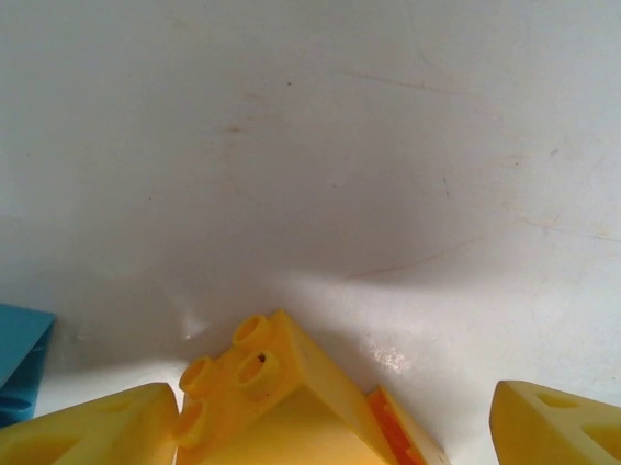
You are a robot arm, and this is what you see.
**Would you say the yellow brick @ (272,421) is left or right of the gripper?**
left

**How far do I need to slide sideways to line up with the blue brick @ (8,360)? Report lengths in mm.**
63 millimeters to the left

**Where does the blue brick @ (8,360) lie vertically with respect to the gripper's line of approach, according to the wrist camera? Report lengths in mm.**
16 millimeters up

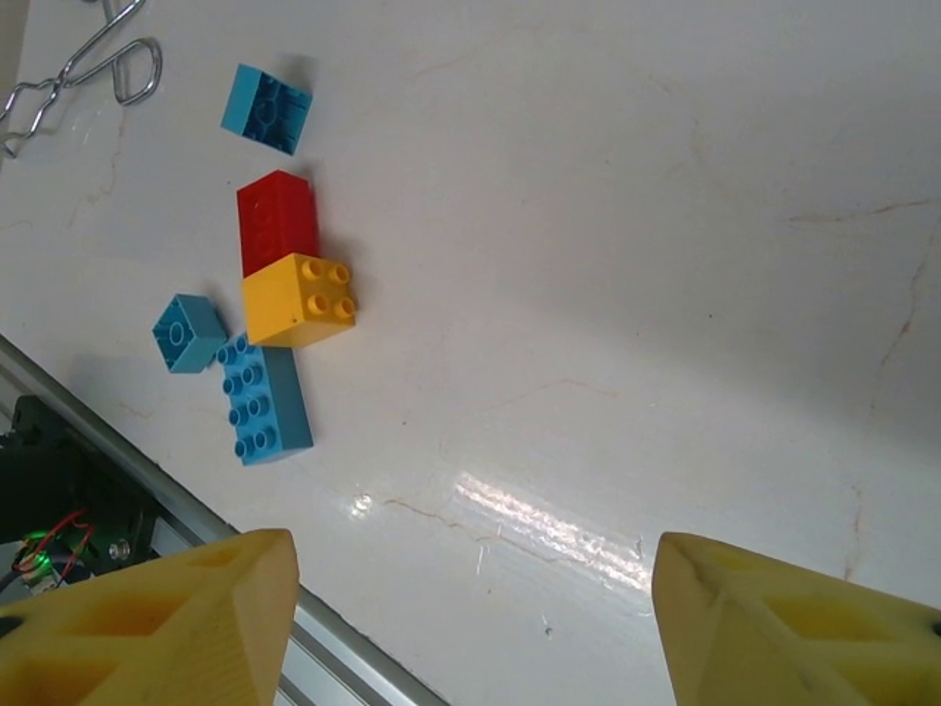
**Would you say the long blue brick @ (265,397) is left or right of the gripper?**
left

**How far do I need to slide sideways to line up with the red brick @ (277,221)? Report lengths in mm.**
94 millimeters to the left

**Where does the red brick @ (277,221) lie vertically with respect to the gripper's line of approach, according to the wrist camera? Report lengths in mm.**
5 millimeters up

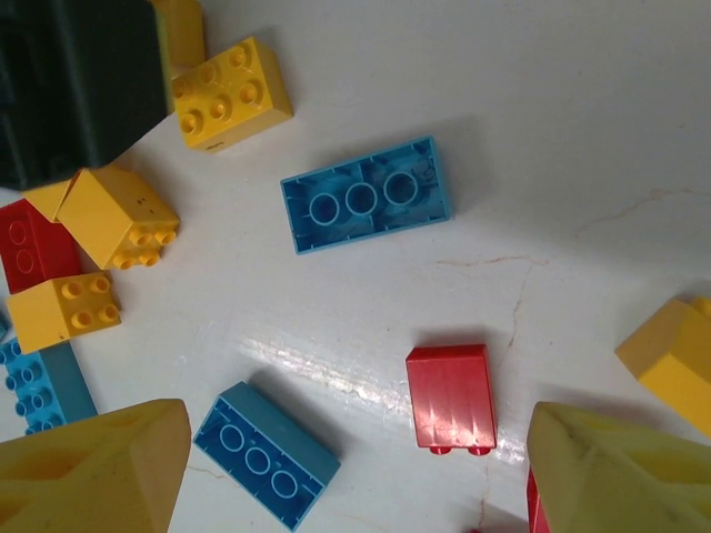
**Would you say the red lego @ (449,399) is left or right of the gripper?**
right

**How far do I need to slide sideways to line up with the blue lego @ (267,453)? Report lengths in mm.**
41 millimeters to the left

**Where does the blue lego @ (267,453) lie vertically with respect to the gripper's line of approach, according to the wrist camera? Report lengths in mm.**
92 millimeters down

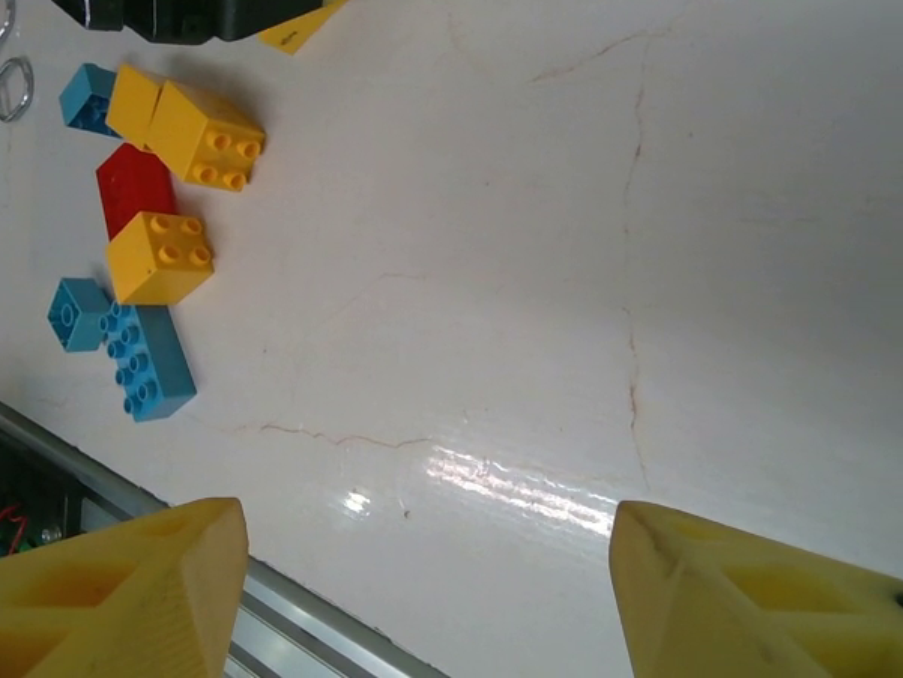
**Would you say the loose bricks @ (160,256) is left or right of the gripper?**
left

